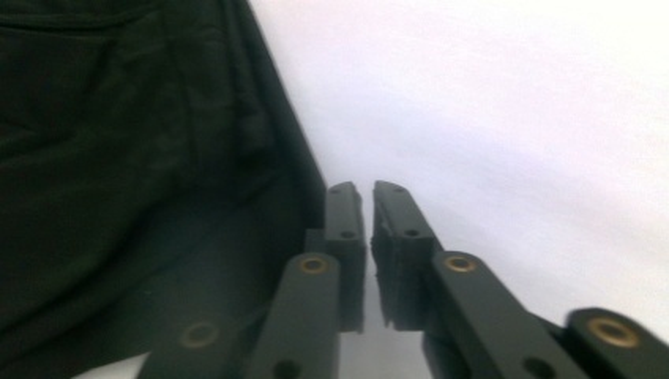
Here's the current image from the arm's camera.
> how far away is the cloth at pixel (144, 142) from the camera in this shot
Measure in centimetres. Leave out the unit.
17
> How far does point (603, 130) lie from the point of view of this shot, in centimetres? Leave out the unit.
17
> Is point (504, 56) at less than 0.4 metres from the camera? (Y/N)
Y.
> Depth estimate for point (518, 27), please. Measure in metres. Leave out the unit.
0.20
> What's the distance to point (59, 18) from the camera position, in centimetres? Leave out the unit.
19
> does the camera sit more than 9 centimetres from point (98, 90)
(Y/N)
Y.
